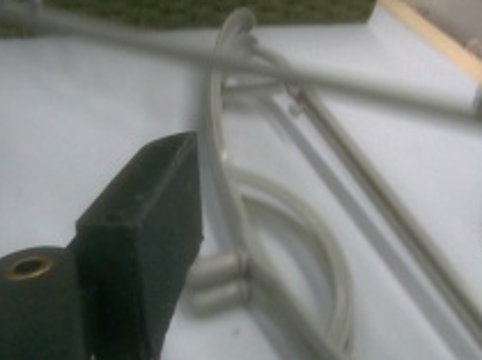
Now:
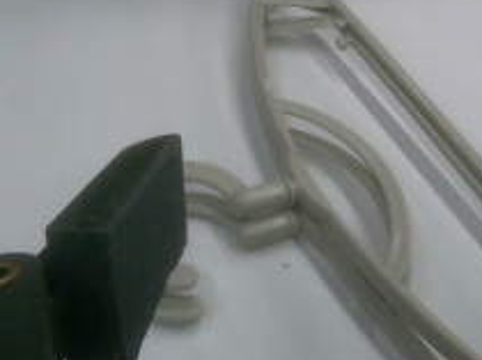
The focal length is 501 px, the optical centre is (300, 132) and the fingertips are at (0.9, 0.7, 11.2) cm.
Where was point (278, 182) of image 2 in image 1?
[231, 251]
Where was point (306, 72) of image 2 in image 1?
[260, 138]
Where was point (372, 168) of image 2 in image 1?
[318, 234]
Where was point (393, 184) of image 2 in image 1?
[337, 249]
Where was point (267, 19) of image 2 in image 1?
[225, 85]
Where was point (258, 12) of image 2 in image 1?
[216, 77]
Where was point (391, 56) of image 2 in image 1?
[340, 122]
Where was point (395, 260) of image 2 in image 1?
[339, 322]
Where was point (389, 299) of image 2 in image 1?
out of view
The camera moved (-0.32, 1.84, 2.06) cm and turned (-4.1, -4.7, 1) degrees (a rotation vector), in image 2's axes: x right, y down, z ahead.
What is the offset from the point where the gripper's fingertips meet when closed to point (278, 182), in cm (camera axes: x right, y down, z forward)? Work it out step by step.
In image 1: (231, 251)
Lens distortion: small
Without the rotation = (231, 251) rotated by (4.1, 4.7, -1) degrees = (275, 214)
Shift in y = 214 - 182 = 32 px
Pixels from centre = 214 - 132 = 82 px
Depth = (focal length * move down - pixels from centre * move ahead) / shift = (501 * 1.84 - 82 * 2.06) / 32 = (921.84 - 168.92) / 32 = 752.92 / 32 = 23.5 cm
Right of the camera = (x - centre x) * depth / focal length = (278 - 300) * 23.5 / 501 = -1.0 cm
Down from the camera = (y - centre y) * depth / focal length = (182 - 132) * 23.5 / 501 = 2.3 cm
From the fingertips = (right, down, depth) - fingertips = (-1.0, 2.3, 23.5) - (0.9, 0.7, 11.2) = (-1.9, 1.6, 12.3) cm
Between the fingers? no
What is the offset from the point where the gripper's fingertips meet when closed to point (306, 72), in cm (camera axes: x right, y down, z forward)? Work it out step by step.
In image 1: (260, 138)
Lens distortion: small
Without the rotation = (260, 138) rotated by (4.1, 4.7, -1) degrees = (301, 102)
Shift in y = 102 - 72 = 30 px
Pixels from centre = 102 - 132 = -30 px
Depth = (focal length * move down - pixels from centre * move ahead) / shift = (501 * 1.84 - (-30) * 2.06) / 30 = (921.84 - (-61.8)) / 30 = 983.64 / 30 = 32.8 cm
Right of the camera = (x - centre x) * depth / focal length = (306 - 300) * 32.8 / 501 = 0.4 cm
Down from the camera = (y - centre y) * depth / focal length = (72 - 132) * 32.8 / 501 = -3.9 cm
From the fingertips = (right, down, depth) - fingertips = (0.4, -3.9, 32.8) - (0.9, 0.7, 11.2) = (-0.5, -4.6, 21.6) cm
Between the fingers? no
